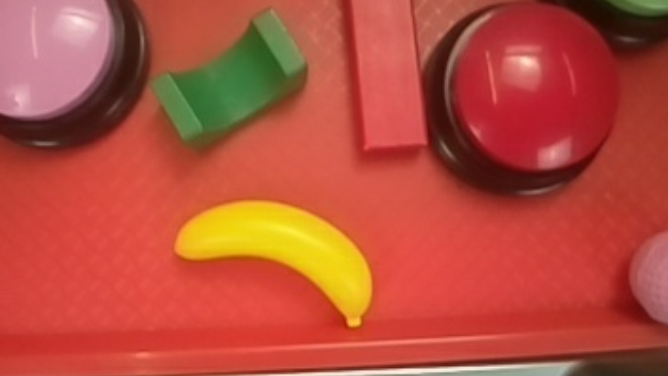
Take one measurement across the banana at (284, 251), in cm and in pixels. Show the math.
Actual size ≈ 8.0 cm
Endpoints: (198, 215), (371, 287)
Size in the image = √((371 - 198)² + (287 - 215)²) = 187 px
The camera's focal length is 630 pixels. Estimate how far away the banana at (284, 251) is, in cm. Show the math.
Depth = focal length · actual size / size in the image = 630 · 8.0 / 187 = 27.0 cm
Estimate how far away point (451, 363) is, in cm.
28.1
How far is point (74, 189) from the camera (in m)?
0.28
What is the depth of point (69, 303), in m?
0.28
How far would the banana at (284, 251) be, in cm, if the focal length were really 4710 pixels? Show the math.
Depth = focal length · actual size / size in the image = 4710 · 8.0 / 187 = 201.5 cm
